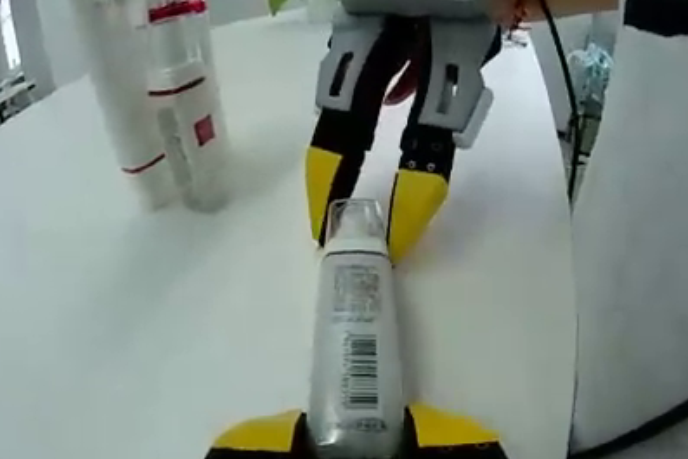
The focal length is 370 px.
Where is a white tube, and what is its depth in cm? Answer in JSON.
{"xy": [357, 402], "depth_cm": 10.0}
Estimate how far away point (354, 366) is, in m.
0.11
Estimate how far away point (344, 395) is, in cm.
10.2
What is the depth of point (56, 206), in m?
0.24
